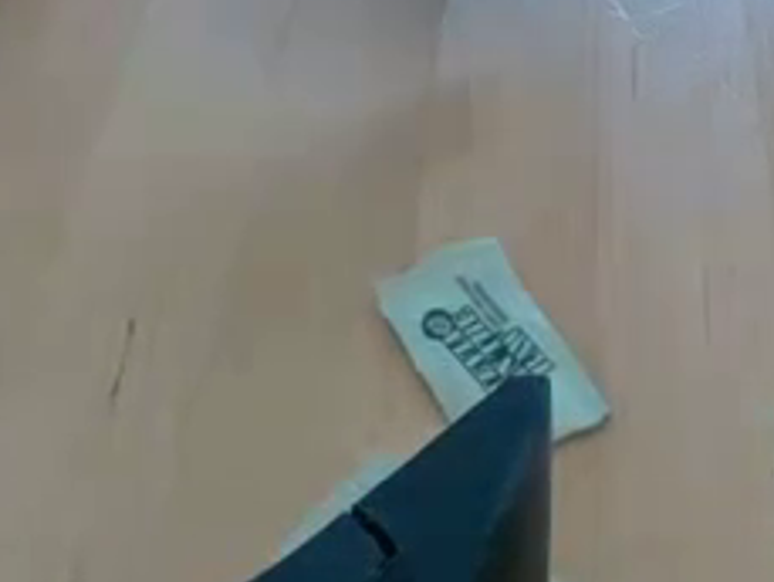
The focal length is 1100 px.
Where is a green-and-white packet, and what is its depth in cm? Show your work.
Pixel: (474, 329)
Edge pixels: (430, 392), (546, 315)
Size in the image = √((546 - 430)² + (392 - 315)²) = 139 px
Physical size ≈ 3.5 cm
Distance = focal length · physical size / size in the image = 1100 · 3.5 / 139 = 27.7 cm
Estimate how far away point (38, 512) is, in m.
0.236
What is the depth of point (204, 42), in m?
0.332
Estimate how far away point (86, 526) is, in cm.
23.5
